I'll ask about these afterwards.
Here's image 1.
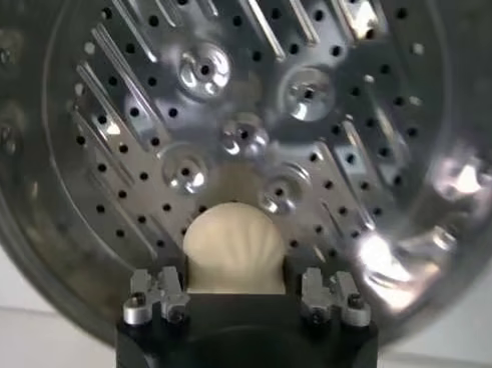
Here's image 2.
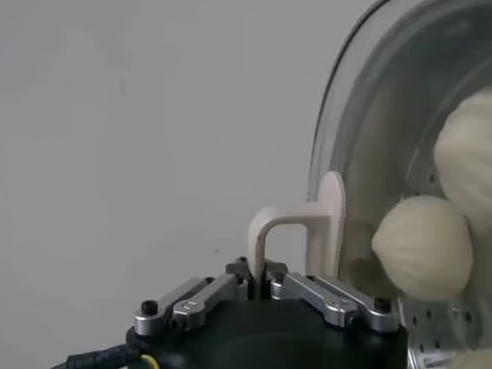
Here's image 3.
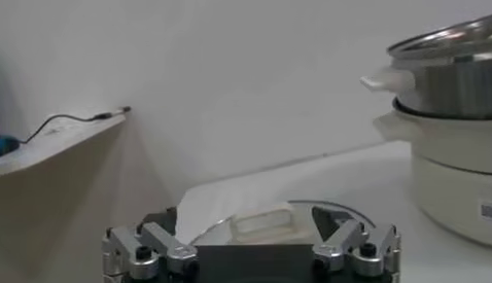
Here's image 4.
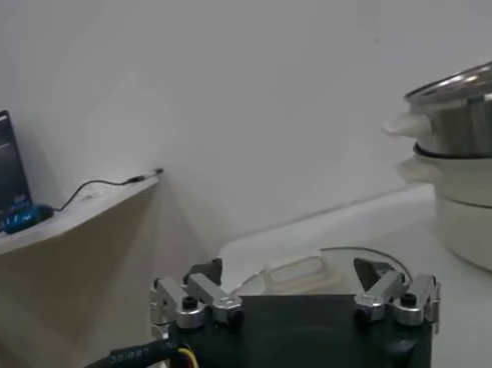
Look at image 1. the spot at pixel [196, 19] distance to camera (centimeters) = 21.5
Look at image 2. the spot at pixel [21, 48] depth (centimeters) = 46.5
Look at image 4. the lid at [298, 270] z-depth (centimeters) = 44.5
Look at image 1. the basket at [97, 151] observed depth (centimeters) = 24.1
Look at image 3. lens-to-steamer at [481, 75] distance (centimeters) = 30.9
